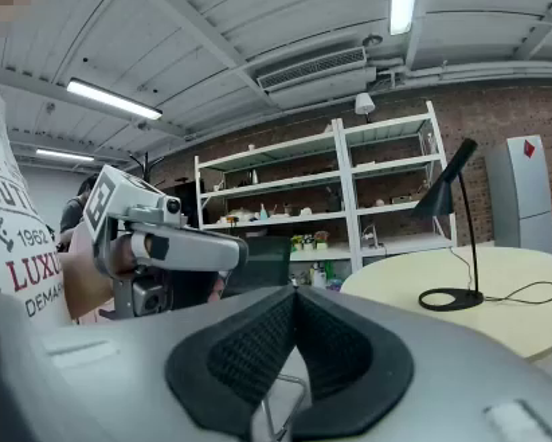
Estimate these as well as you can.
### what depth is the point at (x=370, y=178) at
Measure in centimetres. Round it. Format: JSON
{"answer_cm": 231}

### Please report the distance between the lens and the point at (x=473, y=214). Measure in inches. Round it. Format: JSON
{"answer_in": 72}

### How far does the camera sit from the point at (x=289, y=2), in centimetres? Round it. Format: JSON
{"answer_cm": 111}

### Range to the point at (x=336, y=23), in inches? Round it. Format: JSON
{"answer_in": 53}

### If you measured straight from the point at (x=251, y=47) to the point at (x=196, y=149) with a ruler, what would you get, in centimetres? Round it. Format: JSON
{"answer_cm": 224}

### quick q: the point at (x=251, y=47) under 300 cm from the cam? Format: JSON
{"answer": true}

